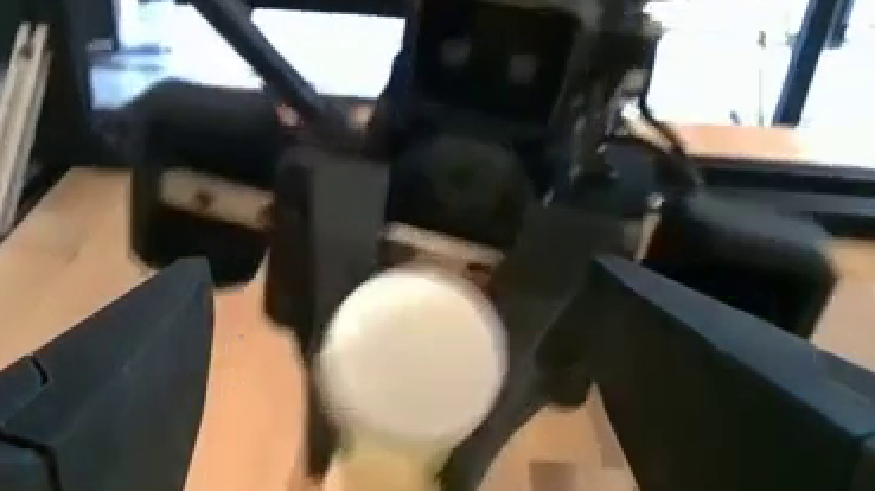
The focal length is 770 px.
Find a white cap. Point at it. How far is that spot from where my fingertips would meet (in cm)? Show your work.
Where the fingertips would meet: pixel (408, 286), depth ≈ 10.9 cm
White cap: pixel (409, 356), depth ≈ 11.1 cm
Ahead = object depth - fingertip depth = 11.1 - 10.9 = 0.2 cm
Right of the fingertips ≈ 0.0 cm
Down from the fingertips ≈ 1.1 cm
Total distance = √(ahead² + right² + down²) = √(0.2² + 0.0² + 1.1²) = 1.1 cm
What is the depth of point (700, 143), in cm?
62.0
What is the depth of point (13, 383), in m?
0.068
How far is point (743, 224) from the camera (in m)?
0.192
